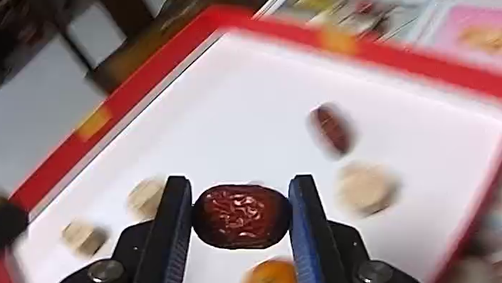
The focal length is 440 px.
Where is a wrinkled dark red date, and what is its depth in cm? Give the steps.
Position in the image: (242, 220)
Endpoints: (241, 184), (241, 249)
Apparent size = 249 - 184 = 65 px
Actual size ≈ 1.8 cm
Depth = focal length × actual size / apparent size = 440 × 1.8 / 65 = 12.2 cm
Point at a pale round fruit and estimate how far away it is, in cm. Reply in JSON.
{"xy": [367, 188], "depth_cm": 18.9}
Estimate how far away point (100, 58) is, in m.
2.568
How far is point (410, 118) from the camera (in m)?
0.221
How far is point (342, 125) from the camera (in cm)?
22.6
